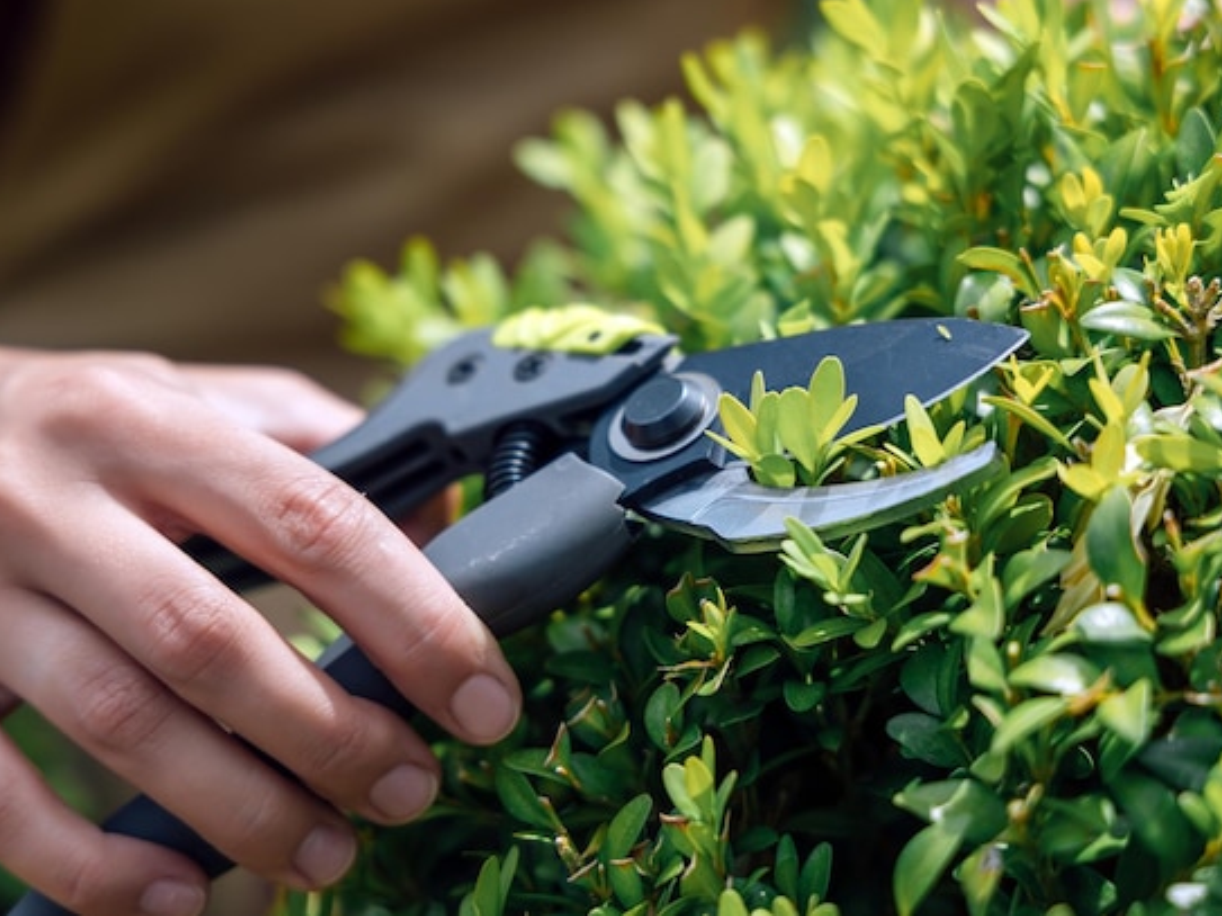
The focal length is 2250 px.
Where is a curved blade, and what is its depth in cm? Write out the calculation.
Position in the image: (793, 363)
Opposite edges: (590, 458), (1022, 331)
Apparent size = sqrt((1022 - 590)^2 + (458 - 331)^2) = 450 px
Real size ≈ 7.3 cm
Depth = focal length * real size / apparent size = 2250 * 7.3 / 450 = 36.5 cm
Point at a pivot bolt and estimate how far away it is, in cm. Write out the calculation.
Position in the image: (665, 412)
Opposite edges: (624, 433), (705, 392)
Apparent size = sqrt((705 - 624)^2 + (433 - 392)^2) = 91 px
Real size ≈ 1.5 cm
Depth = focal length * real size / apparent size = 2250 * 1.5 / 91 = 37.1 cm
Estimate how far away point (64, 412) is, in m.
0.40
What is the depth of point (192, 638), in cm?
37.1
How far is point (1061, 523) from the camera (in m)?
0.35
